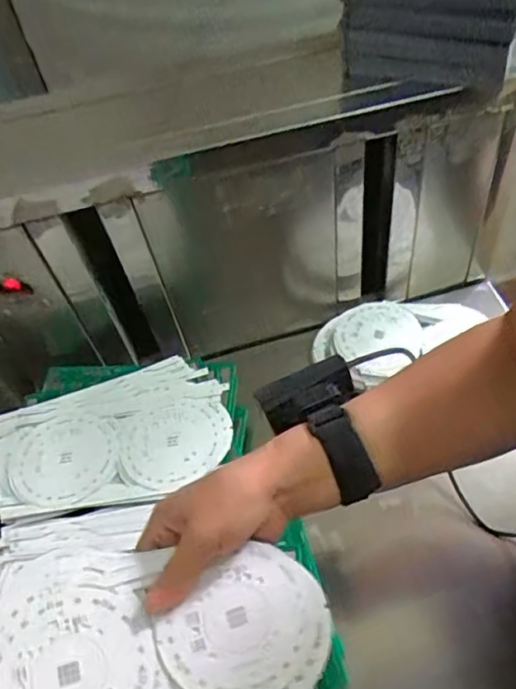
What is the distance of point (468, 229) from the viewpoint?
0.67 meters

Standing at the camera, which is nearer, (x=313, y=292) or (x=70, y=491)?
(x=70, y=491)

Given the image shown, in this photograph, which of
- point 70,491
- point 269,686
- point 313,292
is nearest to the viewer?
point 269,686

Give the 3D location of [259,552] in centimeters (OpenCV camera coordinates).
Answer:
(0.1, 13.7, 37.9)

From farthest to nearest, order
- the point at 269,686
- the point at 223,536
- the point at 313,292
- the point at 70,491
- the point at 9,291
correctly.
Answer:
the point at 313,292 > the point at 9,291 > the point at 70,491 > the point at 223,536 > the point at 269,686

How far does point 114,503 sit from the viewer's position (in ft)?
1.73

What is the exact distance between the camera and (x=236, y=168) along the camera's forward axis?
55.6 cm

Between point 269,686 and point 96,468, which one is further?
point 96,468

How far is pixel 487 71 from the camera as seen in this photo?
536 mm

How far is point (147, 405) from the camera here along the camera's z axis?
1.947 feet

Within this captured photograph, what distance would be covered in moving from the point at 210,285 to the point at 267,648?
41.0 centimetres

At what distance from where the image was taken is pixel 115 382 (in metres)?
0.63

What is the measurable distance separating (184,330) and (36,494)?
249 mm

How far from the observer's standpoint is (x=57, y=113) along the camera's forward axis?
592 mm

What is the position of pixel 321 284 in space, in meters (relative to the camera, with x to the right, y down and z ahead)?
(0.078, -0.070, 0.718)

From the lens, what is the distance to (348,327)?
671 mm

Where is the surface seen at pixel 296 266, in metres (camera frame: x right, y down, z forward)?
(0.046, -0.088, 0.687)

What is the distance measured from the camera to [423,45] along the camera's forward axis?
21.13 inches

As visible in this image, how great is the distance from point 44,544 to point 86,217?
0.954 feet

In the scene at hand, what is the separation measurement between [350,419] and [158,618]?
17.3 centimetres

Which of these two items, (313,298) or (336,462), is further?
(313,298)

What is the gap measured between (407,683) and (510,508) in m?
0.49

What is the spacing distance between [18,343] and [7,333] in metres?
0.02
